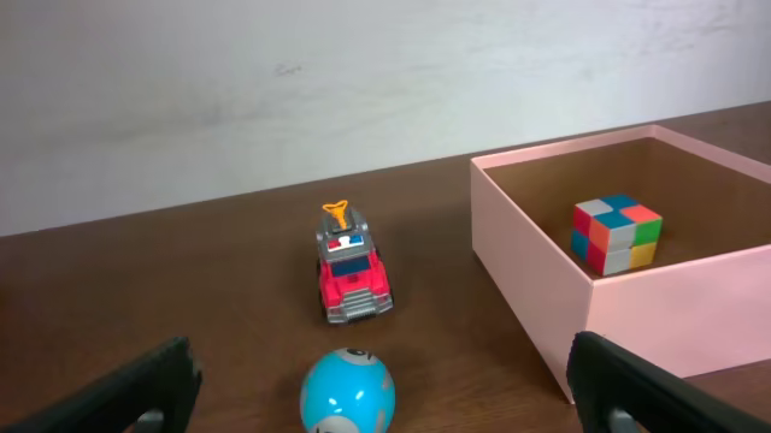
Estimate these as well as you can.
position of the toy truck wrt camera, x forward, y right, z down, units millimeters?
(327, -24, 68)
In millimeters, what is the displacement from the camera's optical center to the blue ball? Use the axes x forward, y right, z down.
(226, -21, 102)
